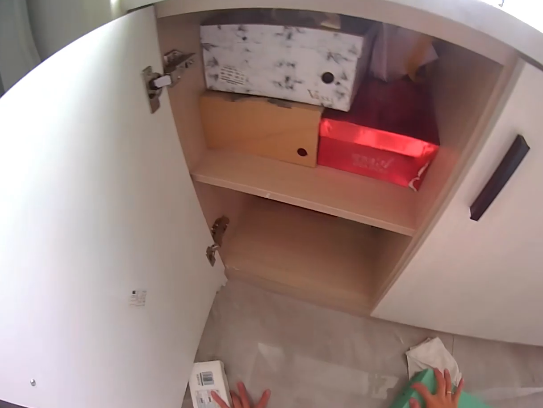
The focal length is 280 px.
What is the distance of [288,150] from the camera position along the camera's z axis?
45.4cm

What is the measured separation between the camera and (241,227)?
66.5cm

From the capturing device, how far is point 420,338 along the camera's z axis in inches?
23.50

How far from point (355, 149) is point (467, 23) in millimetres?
290

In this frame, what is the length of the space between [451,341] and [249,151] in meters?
0.715

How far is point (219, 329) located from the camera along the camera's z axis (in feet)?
2.227

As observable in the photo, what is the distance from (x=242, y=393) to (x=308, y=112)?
613mm

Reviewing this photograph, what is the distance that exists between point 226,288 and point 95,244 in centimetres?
44.1

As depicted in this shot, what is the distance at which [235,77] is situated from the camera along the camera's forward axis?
0.405 metres

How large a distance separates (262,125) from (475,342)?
0.776 metres

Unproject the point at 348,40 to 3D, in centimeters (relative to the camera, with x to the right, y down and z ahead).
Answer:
(8.5, -21.3, 29.8)

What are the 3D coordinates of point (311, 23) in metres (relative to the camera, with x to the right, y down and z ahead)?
(0.040, -0.248, 0.315)

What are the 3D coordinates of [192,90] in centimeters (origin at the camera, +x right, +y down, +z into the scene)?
(-13.5, -18.4, 41.1)

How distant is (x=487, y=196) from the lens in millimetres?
230

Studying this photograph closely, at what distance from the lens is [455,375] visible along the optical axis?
1.583 feet

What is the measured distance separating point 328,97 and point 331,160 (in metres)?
0.117

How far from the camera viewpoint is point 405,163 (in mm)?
395

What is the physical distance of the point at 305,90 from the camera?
379mm
